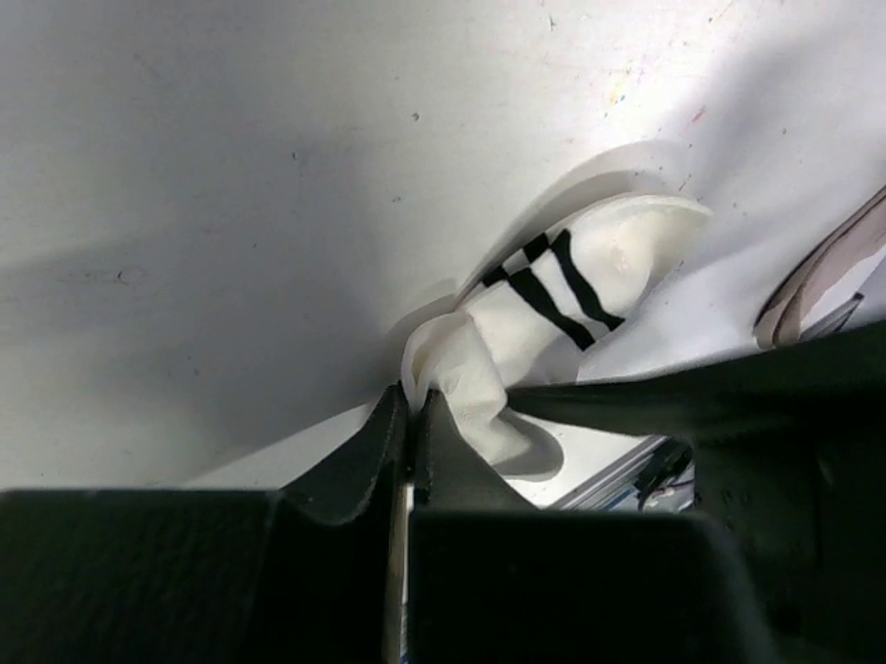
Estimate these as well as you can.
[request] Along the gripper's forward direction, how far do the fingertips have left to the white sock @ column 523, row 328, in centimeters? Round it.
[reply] In the gripper's forward direction, the gap from the tips to the white sock @ column 523, row 328 measures 3cm.
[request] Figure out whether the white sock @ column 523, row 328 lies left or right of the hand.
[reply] To line up with the white sock @ column 523, row 328, the gripper must shift right.
